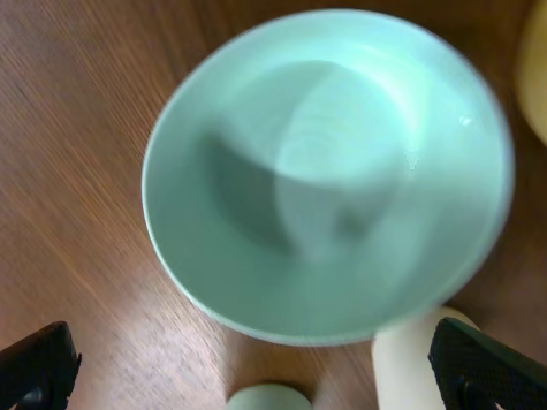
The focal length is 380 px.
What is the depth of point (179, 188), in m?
0.146
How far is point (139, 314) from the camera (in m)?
0.210
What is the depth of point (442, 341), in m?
0.091
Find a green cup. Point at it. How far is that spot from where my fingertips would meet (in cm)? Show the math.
Where the fingertips would meet: pixel (254, 340), depth ≈ 9.5 cm
Green cup: pixel (327, 179), depth ≈ 16.9 cm
Ahead = object depth - fingertip depth = 16.9 - 9.5 = 7.4 cm
Right of the fingertips ≈ 3.2 cm
Down from the fingertips ≈ -4.7 cm
Distance = √(ahead² + right² + down²) = √(7.4² + 3.2² + (-4.7)²) = 9.3 cm
